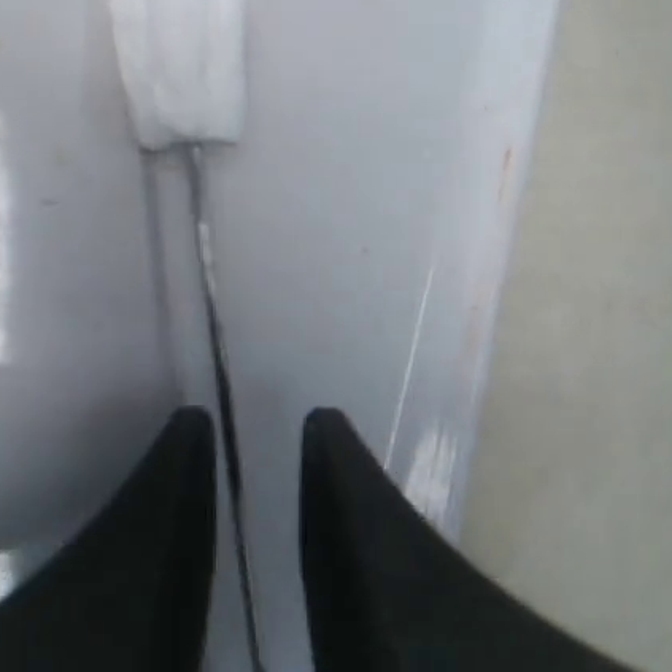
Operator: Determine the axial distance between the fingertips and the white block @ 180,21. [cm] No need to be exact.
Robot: 3
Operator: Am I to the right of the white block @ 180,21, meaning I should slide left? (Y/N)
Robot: Y
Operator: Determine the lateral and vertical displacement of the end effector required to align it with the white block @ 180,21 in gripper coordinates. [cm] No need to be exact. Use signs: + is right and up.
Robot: [-1, 6]
